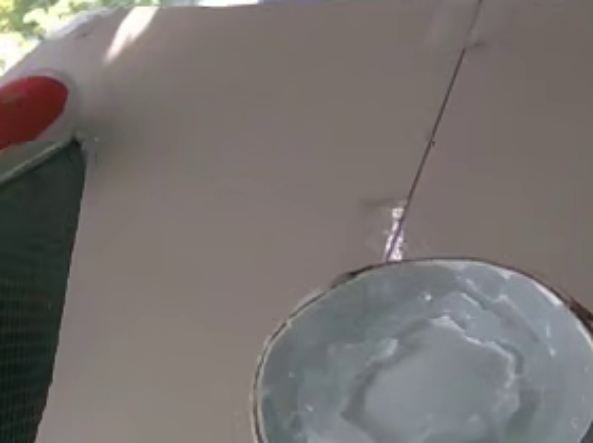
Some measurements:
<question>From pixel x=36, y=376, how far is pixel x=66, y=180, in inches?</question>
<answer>0.9 inches</answer>
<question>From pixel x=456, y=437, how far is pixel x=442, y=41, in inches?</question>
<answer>19.4 inches</answer>
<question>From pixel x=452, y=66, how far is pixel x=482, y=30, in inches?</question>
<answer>2.2 inches</answer>
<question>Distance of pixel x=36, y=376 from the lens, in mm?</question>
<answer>83 millimetres</answer>
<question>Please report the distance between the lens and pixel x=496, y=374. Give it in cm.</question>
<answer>13.3 centimetres</answer>
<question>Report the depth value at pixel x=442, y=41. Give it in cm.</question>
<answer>58.4 centimetres</answer>
